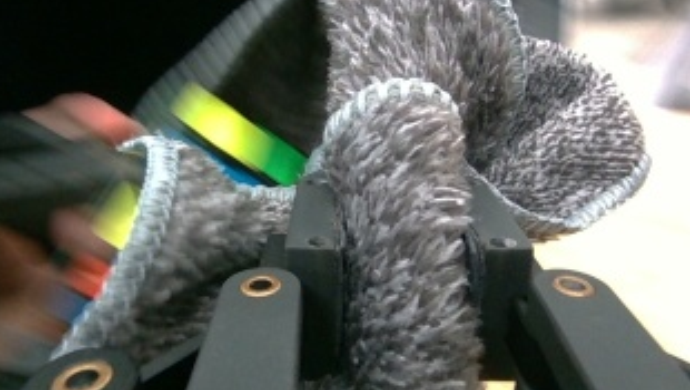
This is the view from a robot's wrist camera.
**Not the pixel distance, the real one: how far is pixel (586,143) from pixel (410,357)?
(1) 4 inches
(2) 3 inches
(3) 6 inches
(4) 2 inches**
(2) 3 inches

**Is it pixel (475,143) or the grey fluffy cloth at (412,215) that's farther from the camera?
(1) pixel (475,143)
(2) the grey fluffy cloth at (412,215)**
(1) pixel (475,143)

**what is distance of pixel (410,357) to the camera
(1) 3 inches
(2) 6 inches**
(1) 3 inches

**Camera-to-pixel (586,143) range?
(1) 3 inches
(2) 4 inches**
(2) 4 inches

**Checking: how far is the grey fluffy cloth at (412,215) from pixel (475,143)? Roughly is fine.**
2 inches.

**Would you say pixel (568,304) or pixel (472,1) is farther from the camera?
(1) pixel (472,1)
(2) pixel (568,304)**
(1) pixel (472,1)

**If I'm looking through this camera, how far away is pixel (459,317)?
(1) 6 inches
(2) 4 inches
(3) 3 inches**
(3) 3 inches

**What's the depth to pixel (497,235)?
(1) 7 inches
(2) 3 inches**
(2) 3 inches

